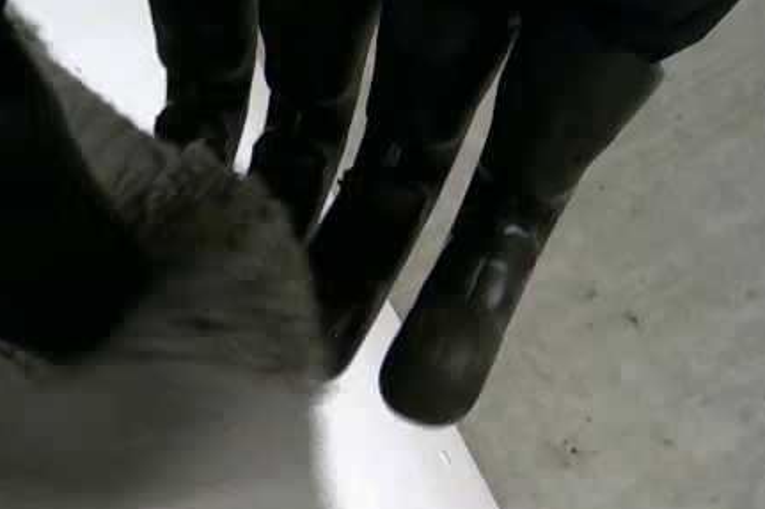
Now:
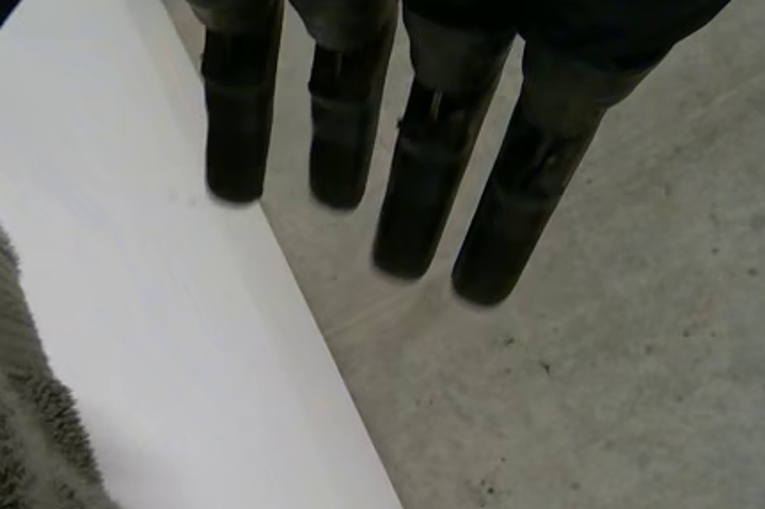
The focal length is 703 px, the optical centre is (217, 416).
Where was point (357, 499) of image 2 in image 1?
[436, 463]
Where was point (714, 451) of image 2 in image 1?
out of view
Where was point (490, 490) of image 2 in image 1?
[573, 450]
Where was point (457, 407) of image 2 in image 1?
[536, 365]
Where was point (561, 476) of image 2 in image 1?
[653, 433]
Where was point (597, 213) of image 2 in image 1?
[687, 151]
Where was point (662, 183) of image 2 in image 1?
[764, 112]
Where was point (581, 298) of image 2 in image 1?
[670, 244]
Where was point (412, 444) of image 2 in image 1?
[489, 406]
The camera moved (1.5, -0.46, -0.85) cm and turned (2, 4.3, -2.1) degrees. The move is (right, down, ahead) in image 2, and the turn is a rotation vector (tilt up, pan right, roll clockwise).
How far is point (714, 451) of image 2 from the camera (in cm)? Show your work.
In image 1: out of view, so can't triangulate
Estimated depth ≈ 53.3 cm
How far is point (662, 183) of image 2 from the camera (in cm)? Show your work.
In image 1: (764, 112)
Lens distortion: small
With the camera's turn undone = (764, 112) rotated by (-2, -4.3, 2.1) degrees = (687, 174)
Parallax in x = 687 − 662 = 25 px
Pixels from centre = 687 − 217 = 470 px
Depth = (focal length × move right − pixels from centre × move ahead) ÷ parallax = (703 × 1.5 − 470 × (-0.85)) ÷ 25 = (1054.5 − (-399.5)) ÷ 25 = 1454 ÷ 25 = 58.2 cm
